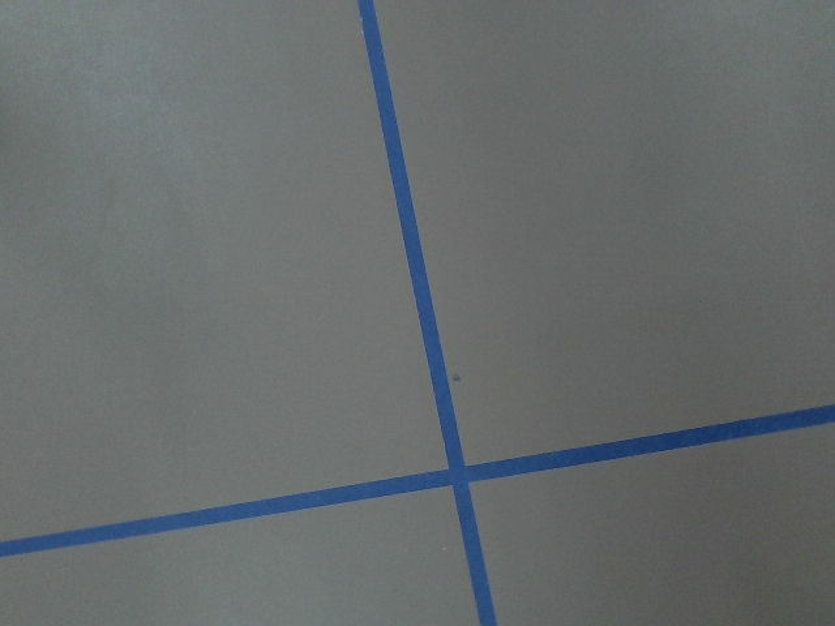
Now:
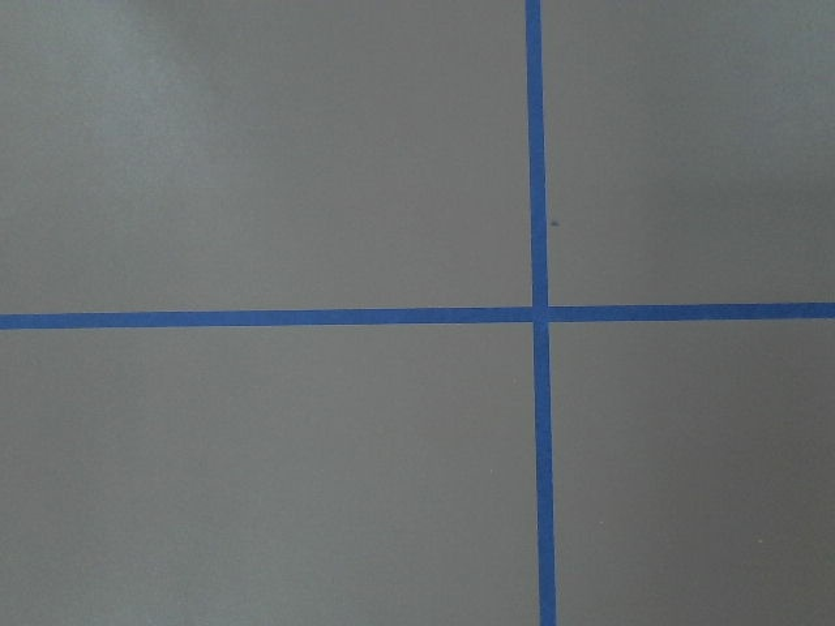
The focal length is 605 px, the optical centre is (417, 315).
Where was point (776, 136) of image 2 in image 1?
[673, 246]
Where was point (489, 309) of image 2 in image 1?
[406, 478]
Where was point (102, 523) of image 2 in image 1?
out of view
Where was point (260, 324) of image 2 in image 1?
[184, 527]
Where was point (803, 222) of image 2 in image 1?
[716, 334]
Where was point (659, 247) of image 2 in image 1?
[568, 386]
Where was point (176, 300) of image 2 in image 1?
[101, 515]
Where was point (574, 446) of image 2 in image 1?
[516, 608]
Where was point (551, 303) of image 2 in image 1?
[467, 462]
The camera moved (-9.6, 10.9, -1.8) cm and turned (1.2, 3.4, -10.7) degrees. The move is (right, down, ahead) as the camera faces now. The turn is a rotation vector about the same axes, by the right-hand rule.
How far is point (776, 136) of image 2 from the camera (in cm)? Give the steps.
Same point in image 1: (673, 246)
Lens distortion: small
Corrected for the turn = (673, 246) rotated by (-1.2, -3.4, 10.7) degrees = (638, 304)
Disparity in y = 304 - 136 = 168 px
Pixels from centre = 304 - 315 = -11 px
Depth = (focal length * move down - pixels from centre * move ahead) / disparity = (605 * 10.9 - (-11) * (-1.8)) / 168 = (6594.5 - 19.8) / 168 = 6574.7 / 168 = 39.1 cm
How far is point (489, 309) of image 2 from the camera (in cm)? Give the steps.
Same point in image 1: (406, 478)
Lens distortion: small
Corrected for the turn = (406, 478) rotated by (-1.2, -3.4, 10.7) degrees = (338, 484)
Disparity in y = 484 - 309 = 175 px
Pixels from centre = 484 - 315 = 169 px
Depth = (focal length * move down - pixels from centre * move ahead) / disparity = (605 * 10.9 - 169 * (-1.8)) / 175 = (6594.5 - (-304.2)) / 175 = 6898.7 / 175 = 39.4 cm
